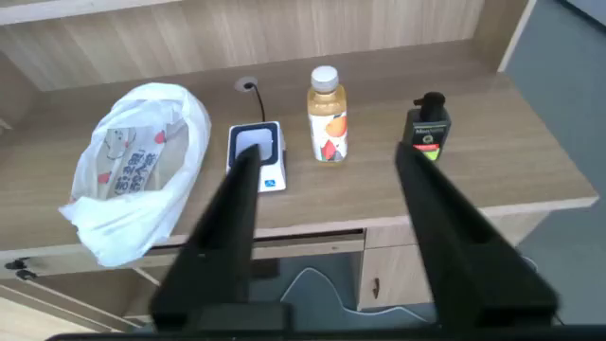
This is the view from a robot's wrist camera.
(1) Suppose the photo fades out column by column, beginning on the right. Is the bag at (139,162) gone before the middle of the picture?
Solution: No
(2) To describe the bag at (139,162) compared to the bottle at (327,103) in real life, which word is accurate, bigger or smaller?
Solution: Bigger
